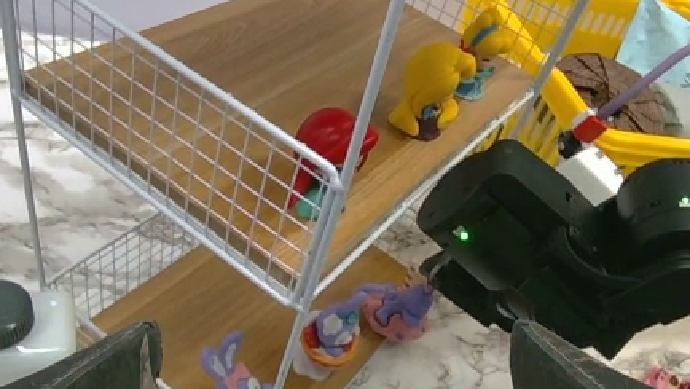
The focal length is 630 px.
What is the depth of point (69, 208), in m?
0.584
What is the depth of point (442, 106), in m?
0.369
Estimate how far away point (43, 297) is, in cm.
33.1
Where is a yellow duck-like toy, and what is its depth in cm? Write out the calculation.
Position in the image: (439, 67)
Endpoints: (410, 136), (452, 45)
Size in the image = √((452 − 410)² + (136 − 45)²) = 100 px
Real size ≈ 5.5 cm
Distance = focal length × real size ÷ size in the image = 630 × 5.5 ÷ 100 = 34.6 cm
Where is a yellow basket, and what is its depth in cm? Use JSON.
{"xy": [612, 11], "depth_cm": 74.1}
